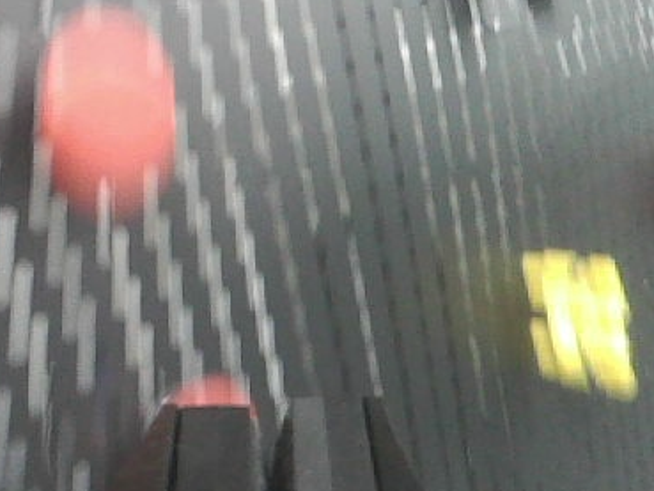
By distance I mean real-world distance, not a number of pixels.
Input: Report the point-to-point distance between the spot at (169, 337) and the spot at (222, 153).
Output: roughly 63 millimetres
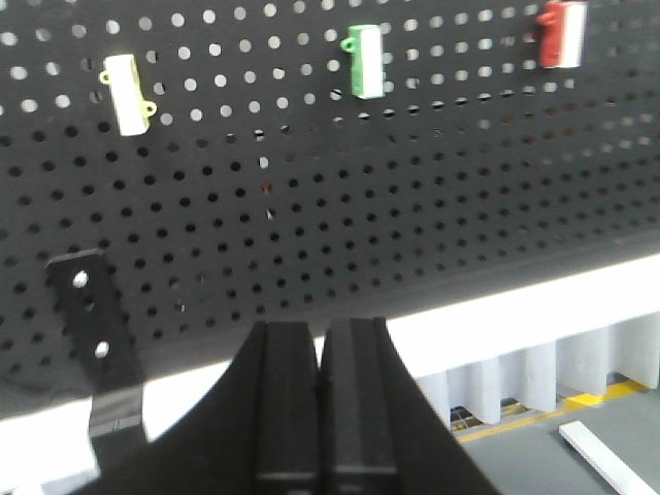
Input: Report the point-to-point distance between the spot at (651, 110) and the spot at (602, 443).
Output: roughly 1167 millimetres
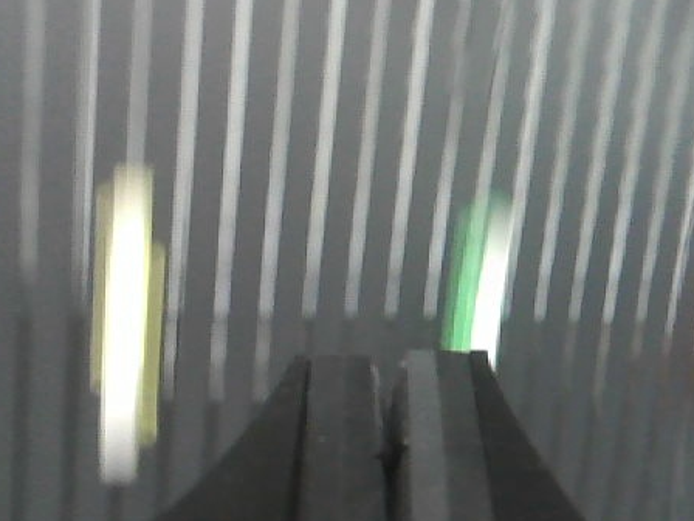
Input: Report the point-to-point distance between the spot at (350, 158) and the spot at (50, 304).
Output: roughly 114 millimetres
